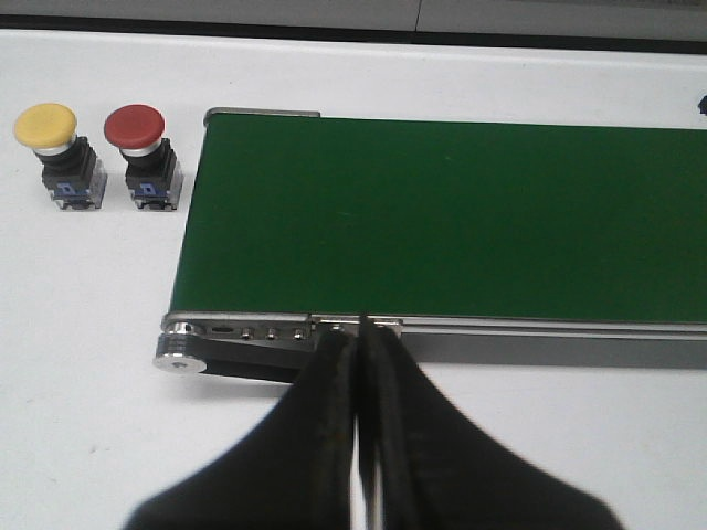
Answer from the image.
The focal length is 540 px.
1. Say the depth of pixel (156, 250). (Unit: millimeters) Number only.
398
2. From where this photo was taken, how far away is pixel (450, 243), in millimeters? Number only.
330
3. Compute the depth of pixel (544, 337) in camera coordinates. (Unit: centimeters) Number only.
32.0
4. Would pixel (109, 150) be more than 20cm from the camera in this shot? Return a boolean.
true
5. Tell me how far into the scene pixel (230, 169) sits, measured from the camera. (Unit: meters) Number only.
0.354
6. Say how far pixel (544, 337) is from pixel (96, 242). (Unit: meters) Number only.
0.313
